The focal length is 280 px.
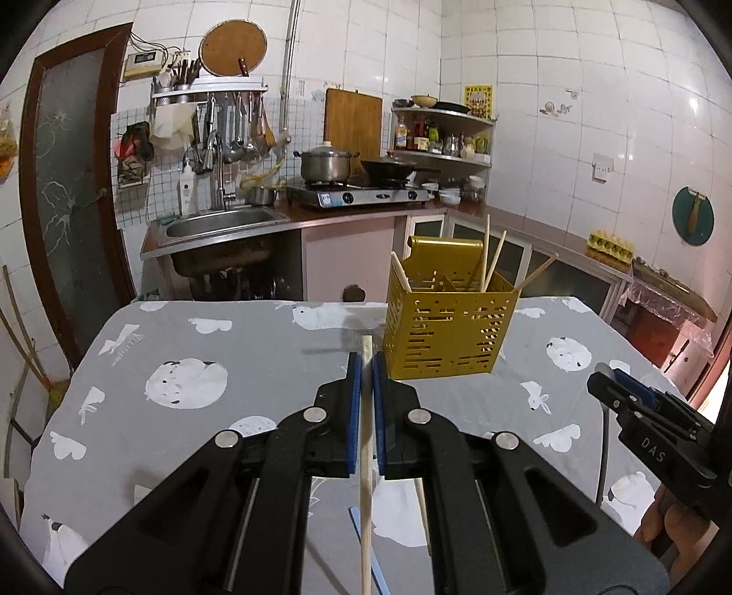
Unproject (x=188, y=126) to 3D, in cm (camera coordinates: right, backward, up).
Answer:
(-79.7, -92.2, 74.3)

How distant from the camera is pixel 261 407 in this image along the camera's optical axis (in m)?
0.290

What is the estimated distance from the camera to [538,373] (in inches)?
14.18

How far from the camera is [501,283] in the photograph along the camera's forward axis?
0.350 metres

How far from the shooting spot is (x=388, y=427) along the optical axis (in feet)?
0.241

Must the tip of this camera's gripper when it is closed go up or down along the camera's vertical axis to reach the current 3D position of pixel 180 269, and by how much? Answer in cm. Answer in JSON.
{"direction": "up", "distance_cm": 12.0}

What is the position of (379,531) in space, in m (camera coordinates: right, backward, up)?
(0.012, -0.176, -0.204)

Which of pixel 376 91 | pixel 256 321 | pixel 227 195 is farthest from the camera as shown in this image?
pixel 376 91

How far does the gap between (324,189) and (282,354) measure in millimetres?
1008

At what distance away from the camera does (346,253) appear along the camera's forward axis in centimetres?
130.6

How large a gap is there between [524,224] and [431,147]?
0.827 m

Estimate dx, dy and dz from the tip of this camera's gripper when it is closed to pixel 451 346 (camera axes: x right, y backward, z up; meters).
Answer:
(0.108, -0.209, -0.033)

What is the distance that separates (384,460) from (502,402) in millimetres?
319

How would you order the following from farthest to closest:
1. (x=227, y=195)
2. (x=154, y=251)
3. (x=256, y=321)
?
(x=227, y=195), (x=154, y=251), (x=256, y=321)

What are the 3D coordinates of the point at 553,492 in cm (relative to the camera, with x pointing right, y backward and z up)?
(4.4, -4.2, -4.7)

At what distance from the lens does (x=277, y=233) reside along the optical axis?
110.7 centimetres

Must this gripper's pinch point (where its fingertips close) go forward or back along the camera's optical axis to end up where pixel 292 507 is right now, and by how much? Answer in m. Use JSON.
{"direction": "back", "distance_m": 0.088}

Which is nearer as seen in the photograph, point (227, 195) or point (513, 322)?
point (513, 322)

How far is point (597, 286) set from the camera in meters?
0.993

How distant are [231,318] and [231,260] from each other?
0.655 m

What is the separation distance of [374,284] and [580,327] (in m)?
1.138

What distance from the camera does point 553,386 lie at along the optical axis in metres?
0.334

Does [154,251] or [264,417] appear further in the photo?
[154,251]

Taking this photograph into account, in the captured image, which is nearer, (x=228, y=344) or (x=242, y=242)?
(x=228, y=344)

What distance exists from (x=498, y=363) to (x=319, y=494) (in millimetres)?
310

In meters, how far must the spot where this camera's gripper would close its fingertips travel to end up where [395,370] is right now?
0.232

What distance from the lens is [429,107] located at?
5.177 feet
